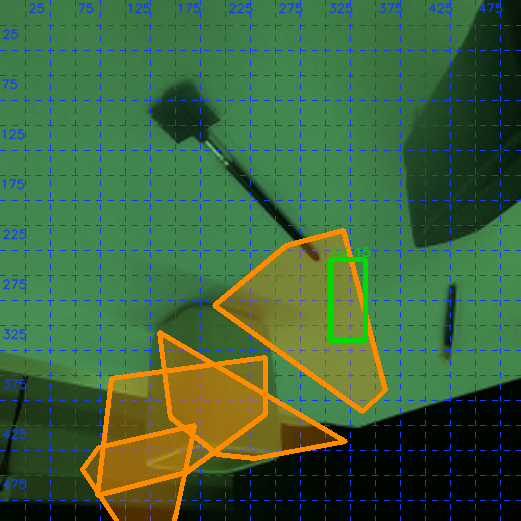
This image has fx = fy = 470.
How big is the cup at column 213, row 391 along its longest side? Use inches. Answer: around 5.4 inches
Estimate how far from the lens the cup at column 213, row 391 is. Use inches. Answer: around 12.8 inches
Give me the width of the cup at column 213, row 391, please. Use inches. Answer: around 3.8 inches
